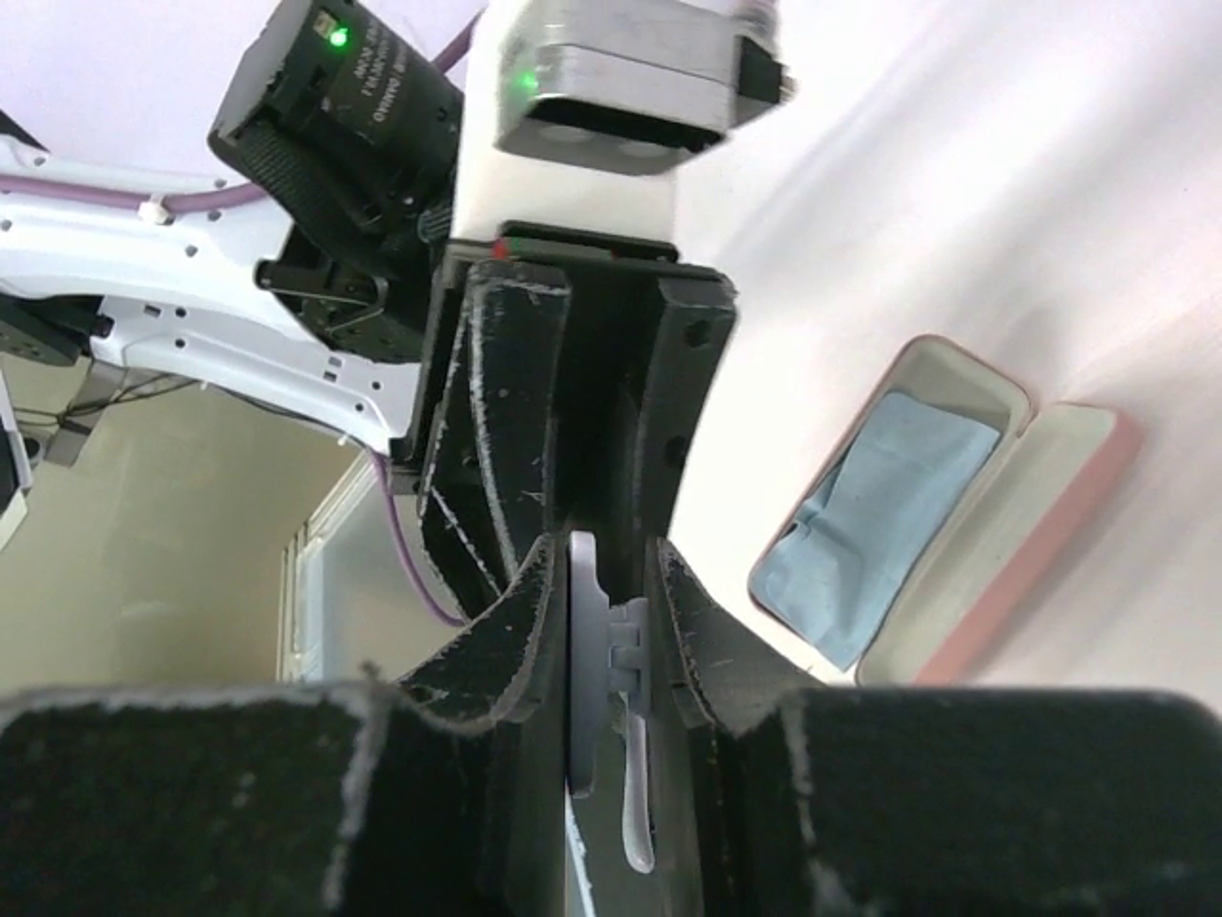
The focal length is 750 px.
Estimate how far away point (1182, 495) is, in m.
0.308
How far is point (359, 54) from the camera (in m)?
0.213
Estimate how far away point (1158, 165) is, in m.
0.361
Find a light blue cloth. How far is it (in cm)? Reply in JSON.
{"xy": [833, 577], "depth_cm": 37.7}
